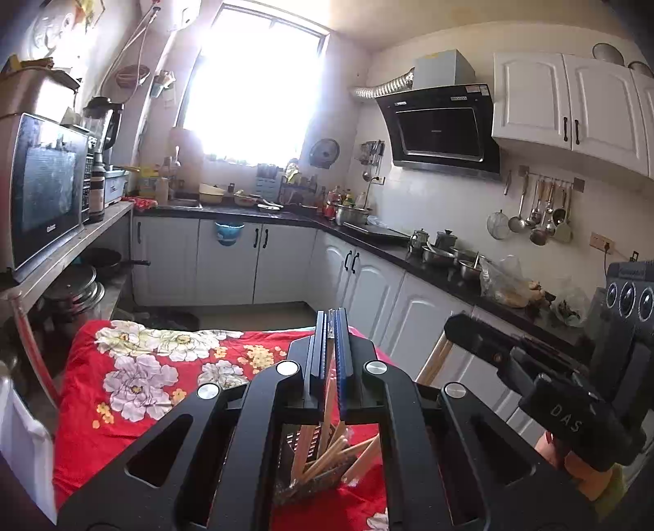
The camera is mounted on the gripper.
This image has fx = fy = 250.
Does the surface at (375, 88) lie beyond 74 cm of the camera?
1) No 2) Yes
2
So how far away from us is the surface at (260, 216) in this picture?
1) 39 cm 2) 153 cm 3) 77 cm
2
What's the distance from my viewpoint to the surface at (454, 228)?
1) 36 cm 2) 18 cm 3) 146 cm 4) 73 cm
3
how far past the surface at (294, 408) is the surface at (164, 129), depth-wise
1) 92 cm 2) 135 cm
2
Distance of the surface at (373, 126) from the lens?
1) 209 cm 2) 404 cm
1
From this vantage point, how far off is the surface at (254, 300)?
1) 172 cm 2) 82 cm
1
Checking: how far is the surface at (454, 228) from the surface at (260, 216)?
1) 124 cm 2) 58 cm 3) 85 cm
1
